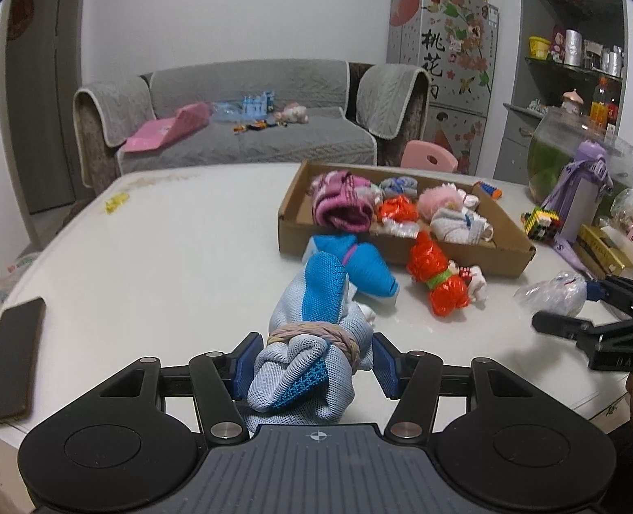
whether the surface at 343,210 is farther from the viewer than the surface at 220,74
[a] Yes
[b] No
[b] No
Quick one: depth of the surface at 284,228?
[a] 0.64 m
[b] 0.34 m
[b] 0.34 m
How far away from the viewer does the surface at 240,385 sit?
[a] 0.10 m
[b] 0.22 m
[a] 0.10 m
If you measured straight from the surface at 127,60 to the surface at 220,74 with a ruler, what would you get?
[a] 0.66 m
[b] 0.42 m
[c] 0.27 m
[a] 0.66 m
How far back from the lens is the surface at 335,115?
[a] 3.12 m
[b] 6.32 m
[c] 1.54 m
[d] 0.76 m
[c] 1.54 m
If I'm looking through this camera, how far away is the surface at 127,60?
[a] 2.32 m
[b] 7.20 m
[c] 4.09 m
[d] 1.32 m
[d] 1.32 m
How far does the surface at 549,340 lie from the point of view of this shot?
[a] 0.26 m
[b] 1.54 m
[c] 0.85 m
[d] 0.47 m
[a] 0.26 m
